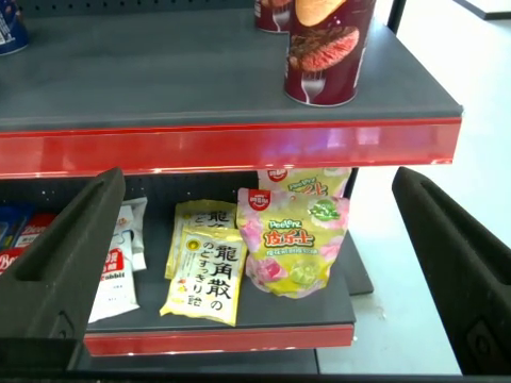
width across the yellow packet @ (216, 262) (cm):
11.7
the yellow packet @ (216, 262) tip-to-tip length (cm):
17.3
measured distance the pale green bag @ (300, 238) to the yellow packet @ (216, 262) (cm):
18.0
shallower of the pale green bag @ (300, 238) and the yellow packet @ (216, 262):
pale green bag
